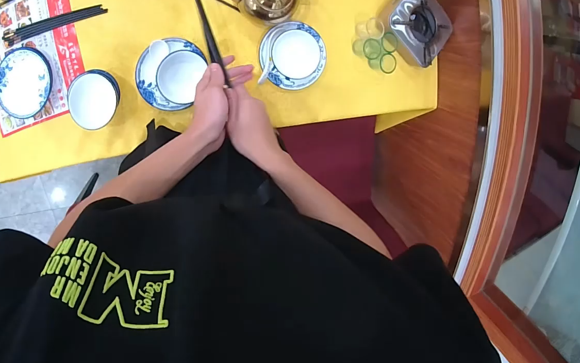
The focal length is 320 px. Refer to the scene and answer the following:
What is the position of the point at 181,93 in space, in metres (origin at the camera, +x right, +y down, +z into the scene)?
(-0.233, -0.193, 0.646)

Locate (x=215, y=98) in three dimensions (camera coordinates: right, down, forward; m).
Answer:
(-0.107, -0.120, 0.440)

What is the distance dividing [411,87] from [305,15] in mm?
366

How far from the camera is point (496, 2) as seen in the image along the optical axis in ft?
1.821

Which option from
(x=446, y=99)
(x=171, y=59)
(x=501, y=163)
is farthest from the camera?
(x=446, y=99)

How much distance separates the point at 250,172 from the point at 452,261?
2.596ft

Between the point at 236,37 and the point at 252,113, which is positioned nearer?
the point at 252,113

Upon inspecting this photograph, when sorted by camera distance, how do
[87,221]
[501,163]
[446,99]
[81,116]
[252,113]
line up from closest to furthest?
1. [87,221]
2. [252,113]
3. [81,116]
4. [501,163]
5. [446,99]

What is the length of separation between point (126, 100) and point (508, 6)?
36.46 inches

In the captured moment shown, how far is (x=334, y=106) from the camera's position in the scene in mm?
775

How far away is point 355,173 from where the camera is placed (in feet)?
4.116

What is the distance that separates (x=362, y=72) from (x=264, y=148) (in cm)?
43.5

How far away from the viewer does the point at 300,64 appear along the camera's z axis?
2.221 feet

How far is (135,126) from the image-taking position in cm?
65.8

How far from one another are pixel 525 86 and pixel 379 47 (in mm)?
392

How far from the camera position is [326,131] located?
1.229 meters

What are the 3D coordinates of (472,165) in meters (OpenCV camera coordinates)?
(0.524, -0.042, 0.796)

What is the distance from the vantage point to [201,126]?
0.436m

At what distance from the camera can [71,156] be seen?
25.32 inches

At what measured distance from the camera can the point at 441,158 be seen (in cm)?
91.7

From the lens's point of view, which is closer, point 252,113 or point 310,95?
point 252,113

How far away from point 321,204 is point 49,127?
0.654m

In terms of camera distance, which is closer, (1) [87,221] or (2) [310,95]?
(1) [87,221]
